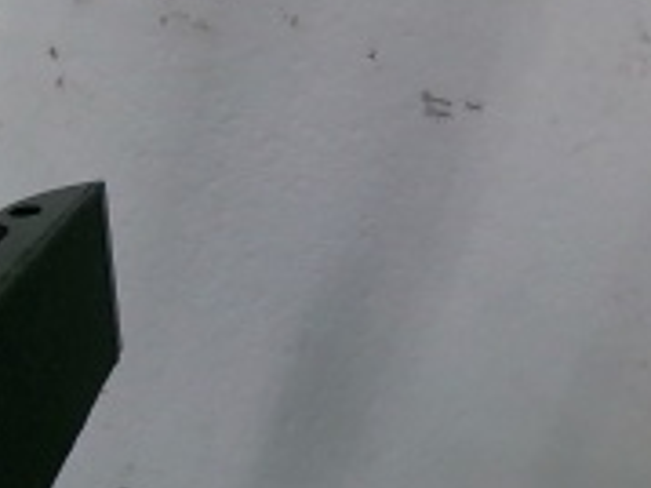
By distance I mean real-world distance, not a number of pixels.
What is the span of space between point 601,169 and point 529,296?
0.039m

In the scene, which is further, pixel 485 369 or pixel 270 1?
pixel 485 369

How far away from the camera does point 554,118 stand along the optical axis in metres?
0.201

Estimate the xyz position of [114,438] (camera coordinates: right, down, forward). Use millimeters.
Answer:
(-62, 58, 238)

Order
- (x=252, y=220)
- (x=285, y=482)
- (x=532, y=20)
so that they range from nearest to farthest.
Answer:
(x=532, y=20), (x=252, y=220), (x=285, y=482)

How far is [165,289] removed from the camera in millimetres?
224

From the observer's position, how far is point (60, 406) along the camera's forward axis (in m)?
0.090

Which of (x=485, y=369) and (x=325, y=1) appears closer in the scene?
(x=325, y=1)

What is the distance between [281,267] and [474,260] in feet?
0.172

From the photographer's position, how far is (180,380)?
23.1 cm

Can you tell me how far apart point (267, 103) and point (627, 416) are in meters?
0.132

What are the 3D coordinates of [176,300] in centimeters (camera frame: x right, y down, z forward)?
(-4.2, 1.6, 22.4)

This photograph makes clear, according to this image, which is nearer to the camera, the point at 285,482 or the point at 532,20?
the point at 532,20

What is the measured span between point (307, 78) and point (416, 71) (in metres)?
0.028

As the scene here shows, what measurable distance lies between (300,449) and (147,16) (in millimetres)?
128

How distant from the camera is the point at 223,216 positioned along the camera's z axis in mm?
216

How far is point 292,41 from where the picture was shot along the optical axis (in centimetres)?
20.2

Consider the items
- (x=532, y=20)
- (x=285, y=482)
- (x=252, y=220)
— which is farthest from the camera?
(x=285, y=482)

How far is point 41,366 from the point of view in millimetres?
86

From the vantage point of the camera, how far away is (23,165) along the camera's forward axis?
0.715ft

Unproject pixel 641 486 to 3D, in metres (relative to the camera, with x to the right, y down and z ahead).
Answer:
(0.090, 0.069, 0.226)

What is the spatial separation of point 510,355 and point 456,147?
2.37 inches

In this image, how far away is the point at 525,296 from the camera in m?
0.214
